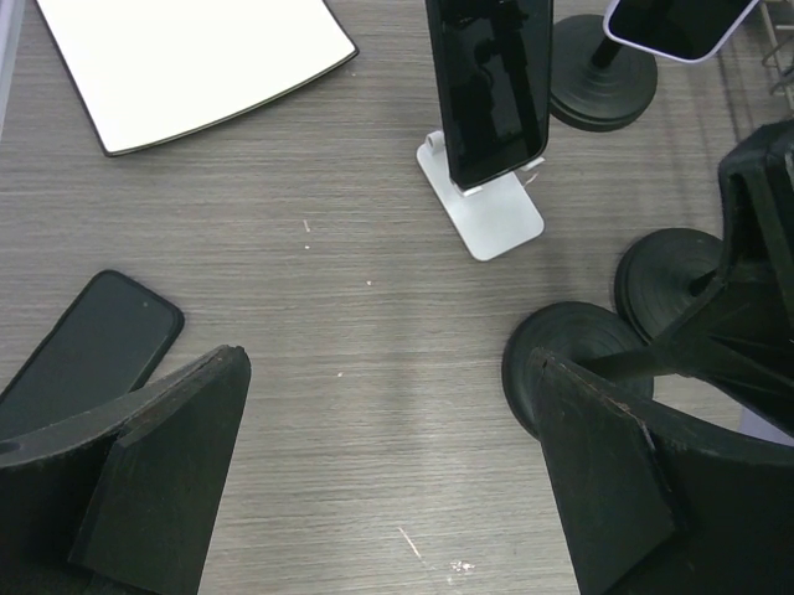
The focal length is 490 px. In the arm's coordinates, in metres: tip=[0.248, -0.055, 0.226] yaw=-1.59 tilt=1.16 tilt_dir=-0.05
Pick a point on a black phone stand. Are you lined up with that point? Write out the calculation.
Black phone stand: at (604, 79)
Spot straight below the gripper: (372, 405)
Gap right in the image ≈ 0.194 m
Gap up in the image ≈ 0.270 m
Image right, in the arm's axes = (cos(yaw), sin(yaw)) = (cos(-1.59), sin(-1.59)) = (-0.019, -1.000)
Image up, in the arm's axes = (-sin(yaw), cos(yaw)) = (1.000, -0.019)
Move = gap right · image right + gap up · image up = 0.194 · (-0.019, -1.000) + 0.270 · (1.000, -0.019) = (0.266, -0.199) m
Goal = tip + move = (0.248, -0.055) + (0.266, -0.199) = (0.514, -0.254) m
Length of the move = √(0.266² + (-0.199)²) = 0.332 m
Lined up (within 0.02 m)? 0.332 ≥ 0.02, so no
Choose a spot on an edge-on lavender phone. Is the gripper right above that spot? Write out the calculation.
Edge-on lavender phone: at (676, 30)
Spot straight below the gripper: (372, 405)
Gap right in the image ≈ 0.190 m
Gap up in the image ≈ 0.227 m
Image right, in the arm's axes = (cos(yaw), sin(yaw)) = (cos(-1.59), sin(-1.59)) = (-0.019, -1.000)
Image up, in the arm's axes = (-sin(yaw), cos(yaw)) = (1.000, -0.019)
Move = gap right · image right + gap up · image up = 0.190 · (-0.019, -1.000) + 0.227 · (1.000, -0.019) = (0.223, -0.194) m
Goal = tip + move = (0.248, -0.055) + (0.223, -0.194) = (0.471, -0.249) m
Length of the move = √(0.223² + (-0.194)²) = 0.296 m
Lined up (within 0.02 m)? 0.296 ≥ 0.02, so no
